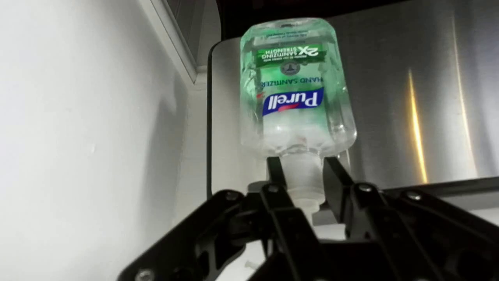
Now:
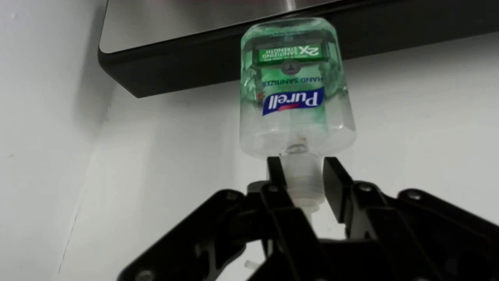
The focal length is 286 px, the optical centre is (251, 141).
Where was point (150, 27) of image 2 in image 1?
hidden
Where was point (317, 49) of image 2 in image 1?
moved
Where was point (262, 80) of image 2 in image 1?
moved
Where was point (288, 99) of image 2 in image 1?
moved
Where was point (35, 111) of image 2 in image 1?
[113, 269]
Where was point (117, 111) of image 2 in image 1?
hidden
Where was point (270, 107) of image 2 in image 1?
moved
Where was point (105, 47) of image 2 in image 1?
hidden
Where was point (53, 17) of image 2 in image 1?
[126, 133]
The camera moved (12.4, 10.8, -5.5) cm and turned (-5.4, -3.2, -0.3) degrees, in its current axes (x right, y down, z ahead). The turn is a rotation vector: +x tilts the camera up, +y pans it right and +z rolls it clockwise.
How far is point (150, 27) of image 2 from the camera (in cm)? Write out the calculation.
Same point in image 1: hidden, so can't triangulate
Estimated depth ≈ 25.8 cm
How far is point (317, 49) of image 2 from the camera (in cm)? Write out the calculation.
Same point in image 1: it moved, so can't triangulate
Estimated depth ≈ 18.3 cm
